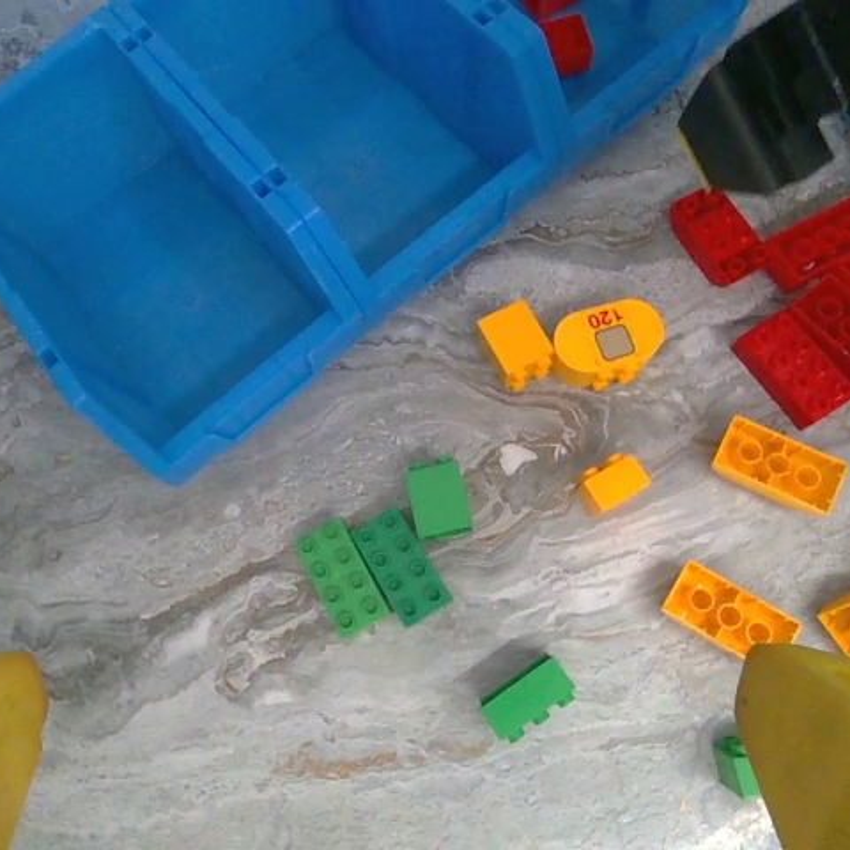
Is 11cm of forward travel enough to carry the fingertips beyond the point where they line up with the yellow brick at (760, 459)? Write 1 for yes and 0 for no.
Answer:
0
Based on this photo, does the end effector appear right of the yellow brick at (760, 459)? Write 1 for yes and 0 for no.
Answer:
0
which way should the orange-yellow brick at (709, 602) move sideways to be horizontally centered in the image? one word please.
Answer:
left
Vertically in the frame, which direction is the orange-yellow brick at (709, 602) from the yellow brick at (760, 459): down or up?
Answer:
down
